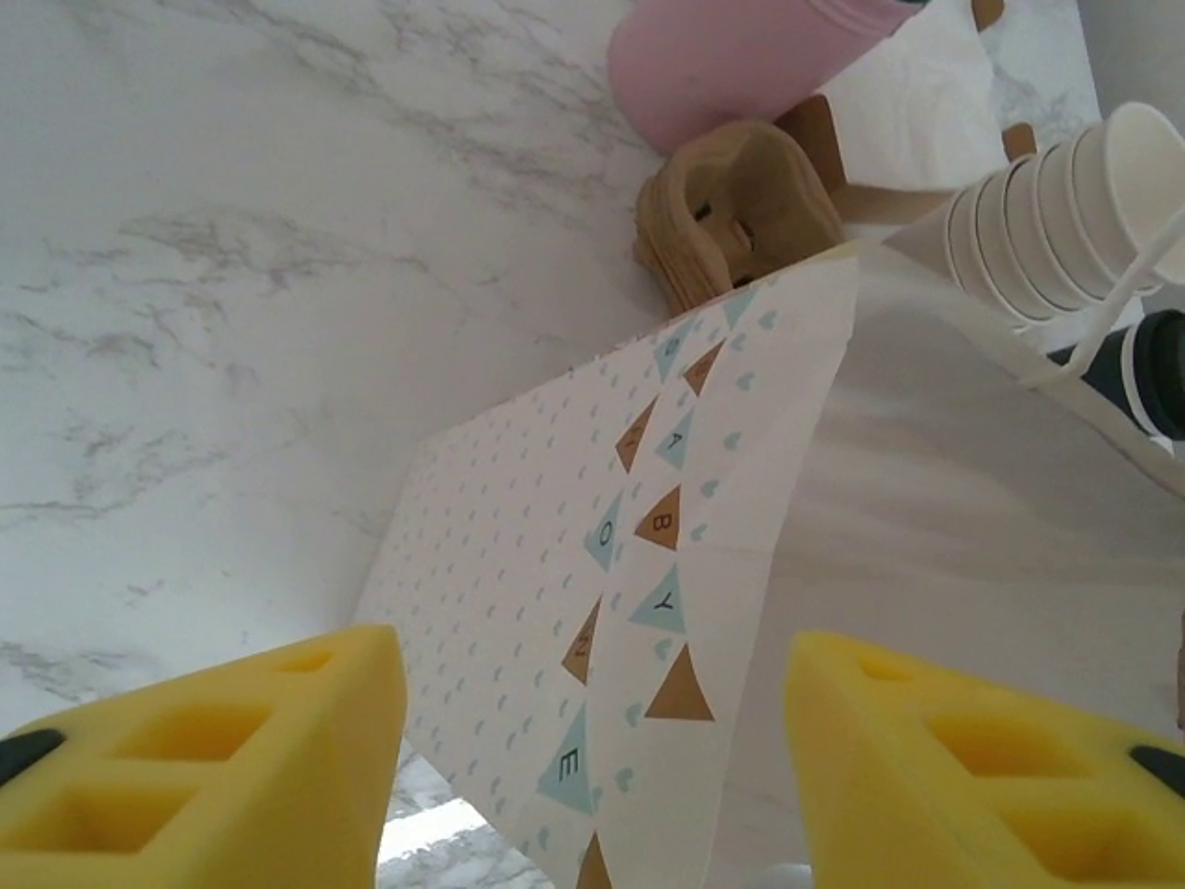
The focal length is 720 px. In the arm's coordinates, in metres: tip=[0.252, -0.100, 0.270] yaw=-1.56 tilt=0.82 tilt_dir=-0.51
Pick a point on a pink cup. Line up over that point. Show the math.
Pink cup: pixel (697, 65)
Going straight down, the gripper lands at: (328, 595)
Offset right in the picture ≈ 0.156 m
Offset up in the picture ≈ 0.277 m
Picture right, in the arm's axes = (cos(yaw), sin(yaw)) = (cos(-1.56), sin(-1.56)) = (0.011, -1.000)
Picture up, in the arm's axes = (-sin(yaw), cos(yaw)) = (1.000, 0.011)
Move = offset right × picture right + offset up × picture up = 0.156 × (0.011, -1.000) + 0.277 × (1.000, 0.011) = (0.279, -0.153) m
New position = tip + move = (0.252, -0.100) + (0.279, -0.153) = (0.531, -0.253) m
Distance to move = √(0.279² + (-0.153)²) = 0.318 m
Lined up to begin with (within 0.02 m)? 0.318 ≥ 0.02, so no
